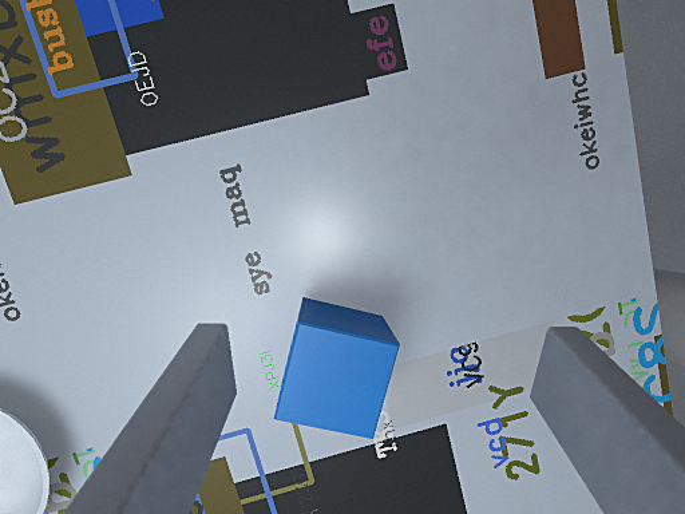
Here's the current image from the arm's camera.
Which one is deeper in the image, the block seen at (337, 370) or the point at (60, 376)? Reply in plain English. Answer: Checking the point at (60, 376) against the block seen at (337, 370), the farther from the camera turns out to be the point at (60, 376).
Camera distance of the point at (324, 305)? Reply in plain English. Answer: Looking through the camera, the point at (324, 305) is about 189 millimeters away.
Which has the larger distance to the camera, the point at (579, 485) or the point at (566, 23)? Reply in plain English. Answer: Ranking the point at (579, 485) and the point at (566, 23) by depth, the farther comes out as the point at (579, 485).
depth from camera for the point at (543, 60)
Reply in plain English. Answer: The range from the camera to the point at (543, 60) is 190 millimeters.
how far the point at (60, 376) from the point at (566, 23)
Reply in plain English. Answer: The actual distance between the point at (60, 376) and the point at (566, 23) is close to 334 millimeters.
